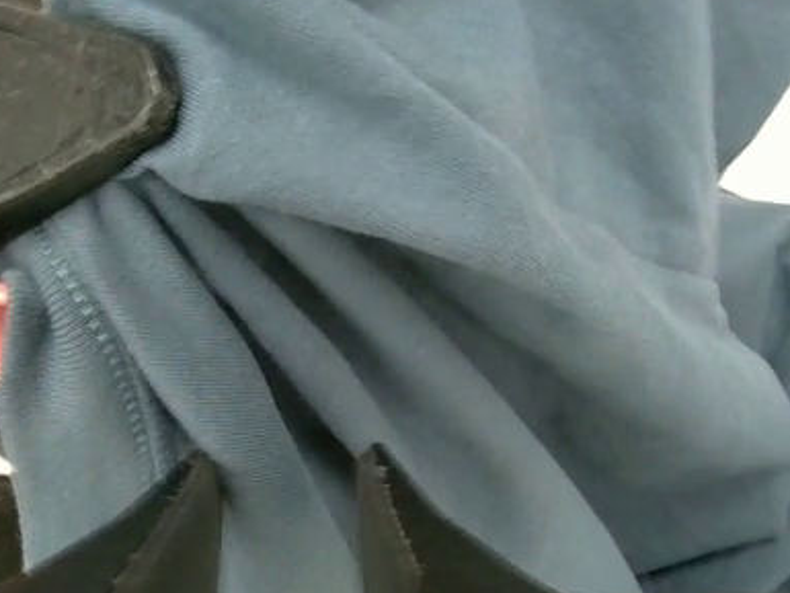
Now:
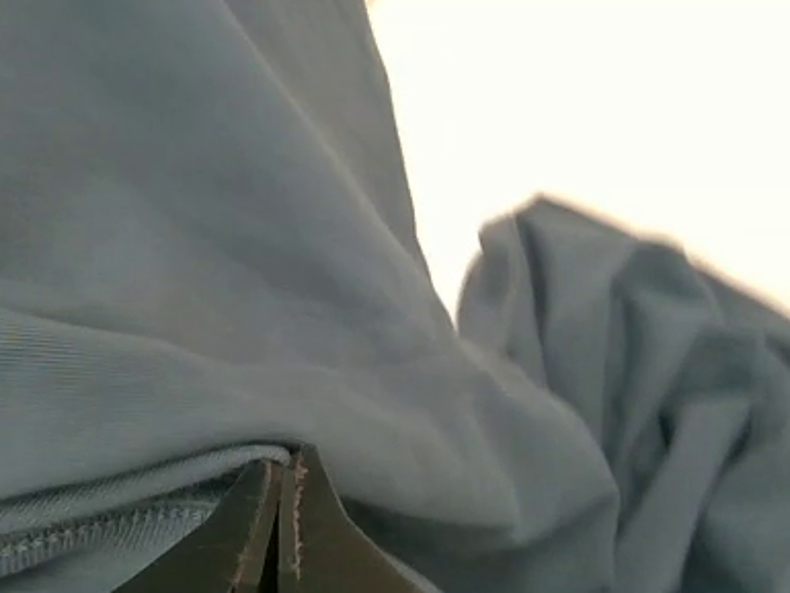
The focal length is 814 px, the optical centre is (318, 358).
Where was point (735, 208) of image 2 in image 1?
out of view
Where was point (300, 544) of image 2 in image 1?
on the gripper
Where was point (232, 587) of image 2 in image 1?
on the gripper
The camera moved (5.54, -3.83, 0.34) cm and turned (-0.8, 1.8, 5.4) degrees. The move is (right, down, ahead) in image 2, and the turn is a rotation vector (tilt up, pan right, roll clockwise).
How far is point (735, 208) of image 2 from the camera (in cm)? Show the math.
Same point in image 1: out of view, so can't triangulate
Estimated depth ≈ 40.6 cm
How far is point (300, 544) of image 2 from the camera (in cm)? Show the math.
Same point in image 1: it moves with the camera, so can't triangulate
Estimated depth ≈ 9.5 cm
